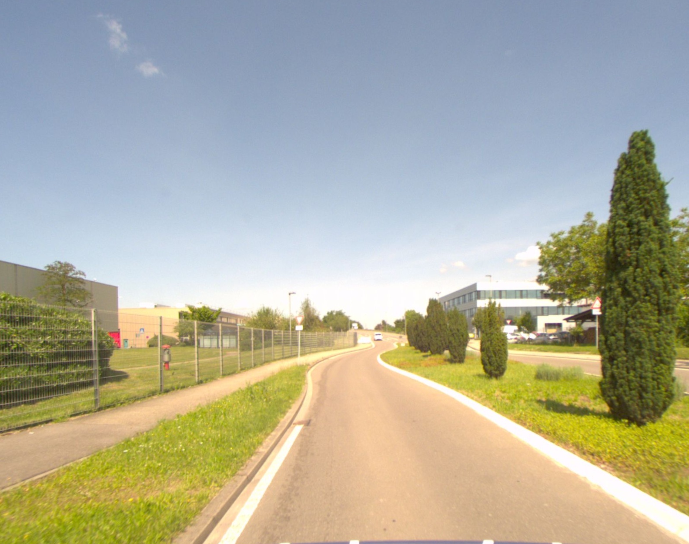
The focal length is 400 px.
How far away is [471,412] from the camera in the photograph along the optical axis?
8189mm

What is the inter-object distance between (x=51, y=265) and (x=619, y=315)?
67792mm

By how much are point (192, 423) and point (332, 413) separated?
3033 millimetres

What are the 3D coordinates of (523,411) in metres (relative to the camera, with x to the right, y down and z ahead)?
(3.80, 2.96, 7.91)

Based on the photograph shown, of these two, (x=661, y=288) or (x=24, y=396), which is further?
(x=24, y=396)

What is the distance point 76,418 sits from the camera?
748cm

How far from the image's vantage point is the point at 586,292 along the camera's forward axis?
32.9 meters

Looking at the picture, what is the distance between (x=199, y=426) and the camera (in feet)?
21.5

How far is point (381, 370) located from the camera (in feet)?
62.3

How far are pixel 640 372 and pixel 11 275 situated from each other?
6898 centimetres

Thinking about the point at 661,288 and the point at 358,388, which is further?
the point at 358,388

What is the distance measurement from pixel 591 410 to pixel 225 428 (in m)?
7.58

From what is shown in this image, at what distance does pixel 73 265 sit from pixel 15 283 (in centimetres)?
702

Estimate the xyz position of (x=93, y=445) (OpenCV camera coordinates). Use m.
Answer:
(-3.86, 2.68, 5.82)

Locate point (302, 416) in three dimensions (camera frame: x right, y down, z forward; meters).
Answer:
(-0.94, 3.22, 8.39)

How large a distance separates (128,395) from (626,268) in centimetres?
1116

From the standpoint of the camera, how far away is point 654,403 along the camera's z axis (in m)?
5.05

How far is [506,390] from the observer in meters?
10.7

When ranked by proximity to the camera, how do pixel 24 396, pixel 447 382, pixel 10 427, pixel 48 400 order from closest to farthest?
pixel 10 427 < pixel 24 396 < pixel 48 400 < pixel 447 382

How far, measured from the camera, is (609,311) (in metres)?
5.64

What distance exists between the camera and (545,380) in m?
11.6

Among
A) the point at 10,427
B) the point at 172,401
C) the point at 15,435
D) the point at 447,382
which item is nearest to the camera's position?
the point at 15,435

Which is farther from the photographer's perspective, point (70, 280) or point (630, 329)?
point (70, 280)
